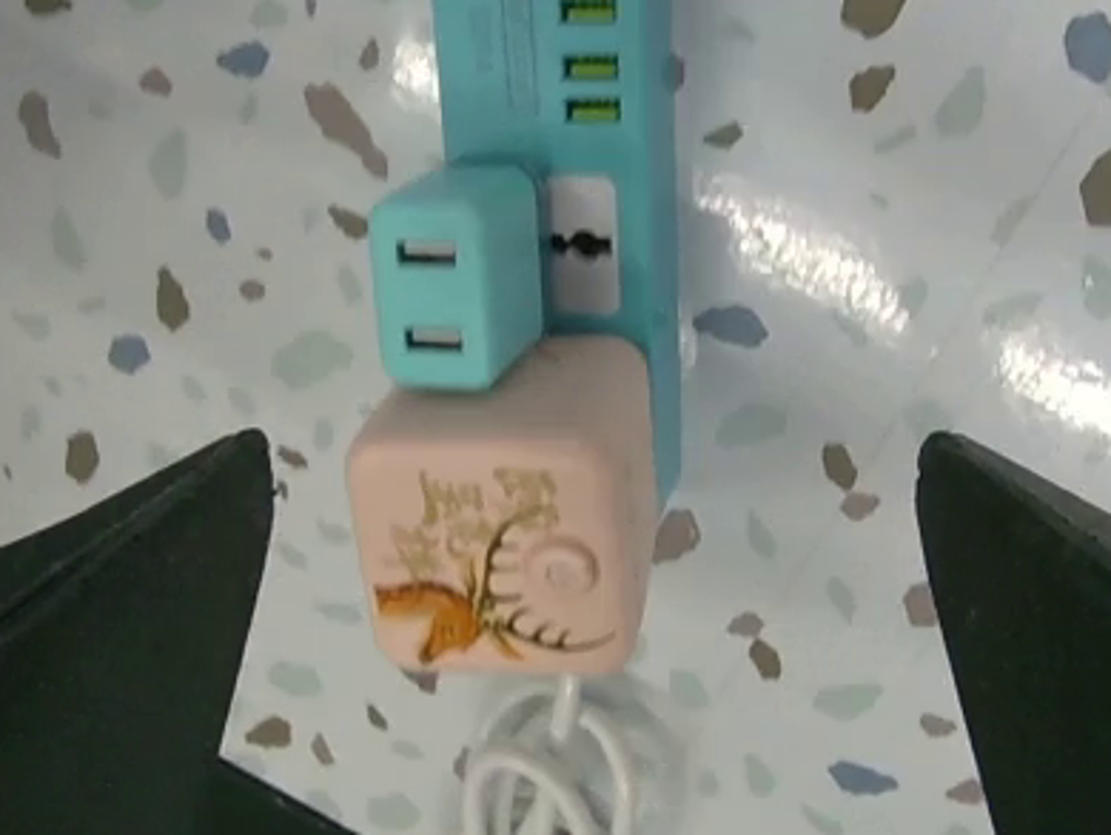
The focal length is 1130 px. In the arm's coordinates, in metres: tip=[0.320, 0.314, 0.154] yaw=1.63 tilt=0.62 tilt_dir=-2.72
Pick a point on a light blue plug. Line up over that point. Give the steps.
Light blue plug: pixel (454, 237)
Going straight down, the gripper lands at: (737, 229)
Error right in the image ≈ -0.045 m
Error up in the image ≈ 0.012 m
Image right, in the arm's axes = (cos(yaw), sin(yaw)) = (cos(1.63), sin(1.63)) = (-0.059, 0.998)
Image up, in the arm's axes = (-sin(yaw), cos(yaw)) = (-0.998, -0.059)
Move = error right · image right + error up · image up = -0.045 · (-0.059, 0.998) + 0.012 · (-0.998, -0.059) = (-0.009, -0.046) m
Target = tip + move = (0.320, 0.314) + (-0.009, -0.046) = (0.311, 0.268) m
Length of the move = √((-0.009)² + (-0.046)²) = 0.047 m
Already lined up (within 0.02 m)? 0.047 ≥ 0.02, so no
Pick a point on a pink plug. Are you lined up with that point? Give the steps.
Pink plug: pixel (505, 508)
Going straight down, the gripper lands at: (737, 229)
Error right in the image ≈ -0.032 m
Error up in the image ≈ -0.038 m
Image right, in the arm's axes = (cos(yaw), sin(yaw)) = (cos(1.63), sin(1.63)) = (-0.059, 0.998)
Image up, in the arm's axes = (-sin(yaw), cos(yaw)) = (-0.998, -0.059)
Move = error right · image right + error up · image up = -0.032 · (-0.059, 0.998) + (-0.038) · (-0.998, -0.059) = (0.040, -0.030) m
Target = tip + move = (0.320, 0.314) + (0.040, -0.030) = (0.360, 0.284) m
Length of the move = √(0.040² + (-0.030)²) = 0.050 m
Lined up (within 0.02 m)? 0.050 ≥ 0.02, so no
